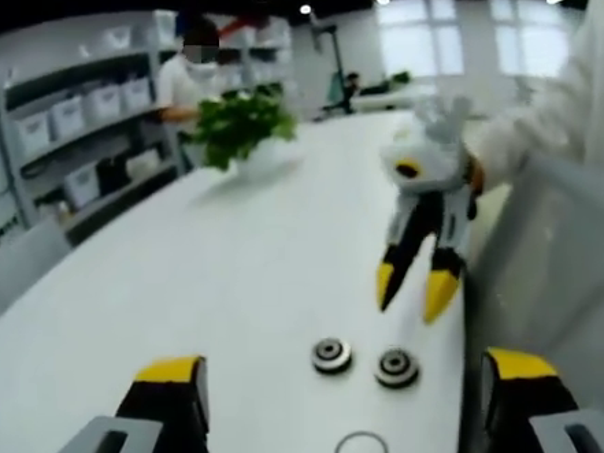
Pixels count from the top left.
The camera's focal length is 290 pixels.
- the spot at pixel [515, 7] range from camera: 2.841 m
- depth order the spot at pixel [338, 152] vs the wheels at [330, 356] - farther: The spot at pixel [338, 152]
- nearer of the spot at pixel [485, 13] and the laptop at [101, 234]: Laptop not found
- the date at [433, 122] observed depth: Not found
